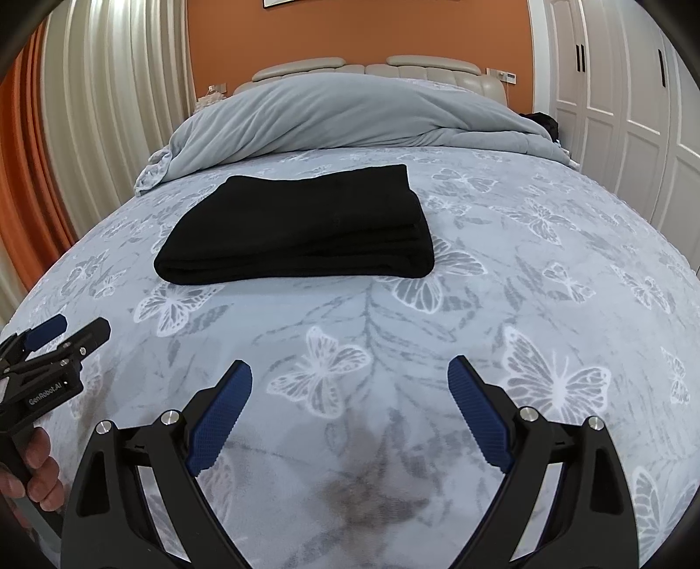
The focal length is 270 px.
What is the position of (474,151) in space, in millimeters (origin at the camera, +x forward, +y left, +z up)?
(733, -414, 437)

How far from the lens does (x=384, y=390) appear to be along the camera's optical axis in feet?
0.53

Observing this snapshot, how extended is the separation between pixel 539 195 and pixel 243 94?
35.40 inches

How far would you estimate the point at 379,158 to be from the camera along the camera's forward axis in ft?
2.06

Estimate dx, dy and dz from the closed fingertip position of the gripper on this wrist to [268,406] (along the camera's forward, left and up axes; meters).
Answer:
(0.027, 0.052, -0.042)

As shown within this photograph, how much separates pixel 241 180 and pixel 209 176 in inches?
17.91

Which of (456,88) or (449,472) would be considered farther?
(456,88)

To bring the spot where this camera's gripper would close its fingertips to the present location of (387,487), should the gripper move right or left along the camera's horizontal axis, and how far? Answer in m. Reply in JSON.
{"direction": "right", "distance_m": 0.020}

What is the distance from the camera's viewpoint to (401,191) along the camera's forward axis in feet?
0.89

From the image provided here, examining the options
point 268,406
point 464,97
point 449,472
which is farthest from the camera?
point 464,97

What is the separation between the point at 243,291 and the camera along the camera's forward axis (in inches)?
9.86

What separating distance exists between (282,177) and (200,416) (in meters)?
0.57

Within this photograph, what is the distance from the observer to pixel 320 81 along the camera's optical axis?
65.0 cm

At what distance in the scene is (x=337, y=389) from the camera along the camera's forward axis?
0.17 metres

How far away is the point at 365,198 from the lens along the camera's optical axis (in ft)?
0.86

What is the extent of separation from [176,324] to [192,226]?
0.399ft

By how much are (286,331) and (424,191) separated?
0.34 m

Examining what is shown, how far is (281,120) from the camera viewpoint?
68.6cm

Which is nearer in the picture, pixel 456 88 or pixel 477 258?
pixel 477 258

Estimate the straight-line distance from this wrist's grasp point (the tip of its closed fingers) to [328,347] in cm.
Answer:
6.5

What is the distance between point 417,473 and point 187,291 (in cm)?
27.6

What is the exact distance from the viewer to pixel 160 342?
7.98 inches

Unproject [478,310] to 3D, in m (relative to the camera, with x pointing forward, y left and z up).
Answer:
(0.207, -0.110, -0.021)

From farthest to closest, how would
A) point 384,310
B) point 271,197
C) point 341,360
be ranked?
point 271,197 → point 384,310 → point 341,360

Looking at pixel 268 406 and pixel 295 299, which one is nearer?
pixel 268 406

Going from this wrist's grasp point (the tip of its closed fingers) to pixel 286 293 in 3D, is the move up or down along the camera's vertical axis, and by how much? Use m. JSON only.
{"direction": "up", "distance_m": 0.029}

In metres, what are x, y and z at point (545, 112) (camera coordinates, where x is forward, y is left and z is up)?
(1.320, -1.522, 1.326)
